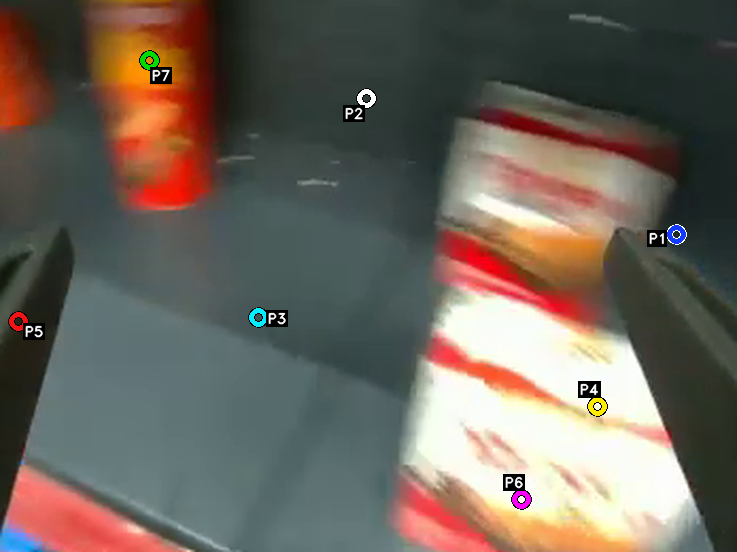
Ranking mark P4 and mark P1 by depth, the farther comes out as mark P1.
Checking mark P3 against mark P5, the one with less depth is mark P5.
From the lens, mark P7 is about 468 mm away.
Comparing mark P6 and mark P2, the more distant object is mark P2.
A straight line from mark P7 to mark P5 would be 417 mm long.
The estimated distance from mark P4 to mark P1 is 256 mm.
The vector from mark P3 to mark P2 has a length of 180 mm.
